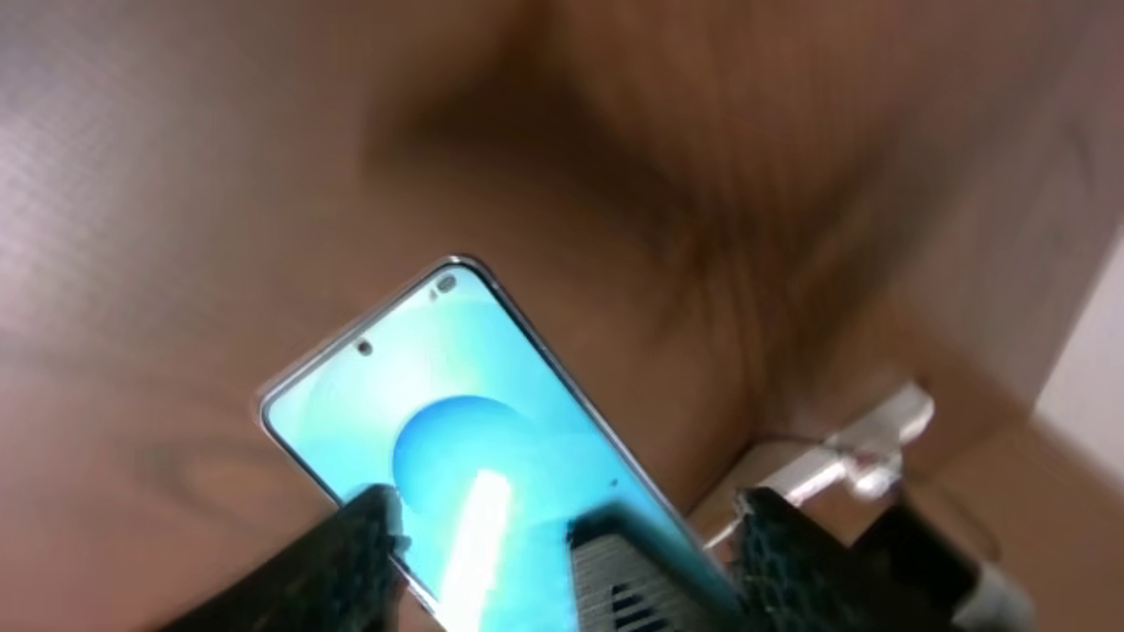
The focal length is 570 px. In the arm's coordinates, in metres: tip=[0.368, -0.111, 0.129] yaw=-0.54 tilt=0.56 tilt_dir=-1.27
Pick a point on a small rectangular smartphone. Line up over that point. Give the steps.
Small rectangular smartphone: at (434, 406)
Spot straight below the gripper: (454, 290)
Offset right in the picture ~ -0.012 m
Offset up in the picture ~ -0.026 m
Picture right, in the arm's axes = (cos(yaw), sin(yaw)) = (cos(-0.54), sin(-0.54)) = (0.858, -0.514)
Picture up, in the arm's axes = (-sin(yaw), cos(yaw)) = (0.514, 0.858)
Move = offset right * picture right + offset up * picture up = -0.012 * (0.858, -0.514) + (-0.026) * (0.514, 0.858) = (-0.024, -0.016) m
Target = tip + move = (0.368, -0.111) + (-0.024, -0.016) = (0.344, -0.127) m
Length of the move = sqrt((-0.024)**2 + (-0.016)**2) = 0.029 m
Lined up before the move (within 0.02 m)? 0.029 >= 0.02, so no
